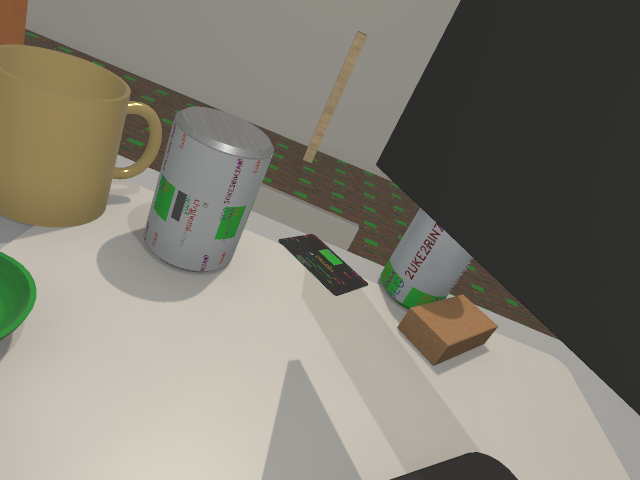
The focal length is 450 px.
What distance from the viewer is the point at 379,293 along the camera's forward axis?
444 mm

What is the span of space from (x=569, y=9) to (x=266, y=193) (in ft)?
6.897

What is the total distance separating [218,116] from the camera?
1.119ft

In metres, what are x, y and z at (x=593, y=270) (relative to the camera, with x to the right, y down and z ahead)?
(0.115, 0.013, 0.190)

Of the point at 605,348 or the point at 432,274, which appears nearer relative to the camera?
the point at 605,348

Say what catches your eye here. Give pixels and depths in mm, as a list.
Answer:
- mug [62, 136]: 297 mm
- card [323, 264]: 444 mm
- can [206, 188]: 314 mm
- box [446, 328]: 391 mm

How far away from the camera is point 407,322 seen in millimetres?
398

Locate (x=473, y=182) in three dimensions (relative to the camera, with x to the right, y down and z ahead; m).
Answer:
(0.082, -0.031, 0.241)

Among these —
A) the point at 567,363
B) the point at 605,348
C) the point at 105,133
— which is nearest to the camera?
the point at 605,348

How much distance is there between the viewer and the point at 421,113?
10.80 inches

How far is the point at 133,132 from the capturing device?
2.675 meters

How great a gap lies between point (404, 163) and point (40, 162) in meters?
0.240

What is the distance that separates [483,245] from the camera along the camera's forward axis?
0.234 m

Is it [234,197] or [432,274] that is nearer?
[234,197]

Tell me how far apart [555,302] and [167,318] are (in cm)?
23.3

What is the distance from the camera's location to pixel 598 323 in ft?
0.615

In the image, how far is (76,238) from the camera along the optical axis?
333 millimetres

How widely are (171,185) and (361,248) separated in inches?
92.46
